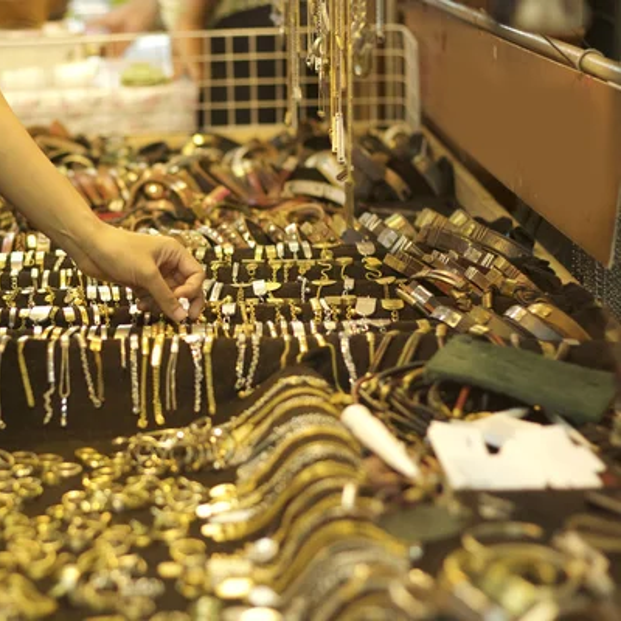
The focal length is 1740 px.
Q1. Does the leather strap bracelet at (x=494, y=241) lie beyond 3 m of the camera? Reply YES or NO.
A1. NO

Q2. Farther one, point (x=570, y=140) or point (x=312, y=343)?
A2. point (x=570, y=140)

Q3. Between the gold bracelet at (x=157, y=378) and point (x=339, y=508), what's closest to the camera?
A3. point (x=339, y=508)

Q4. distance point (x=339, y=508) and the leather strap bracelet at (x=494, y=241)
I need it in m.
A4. 0.66

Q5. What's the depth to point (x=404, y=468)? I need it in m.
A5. 1.32

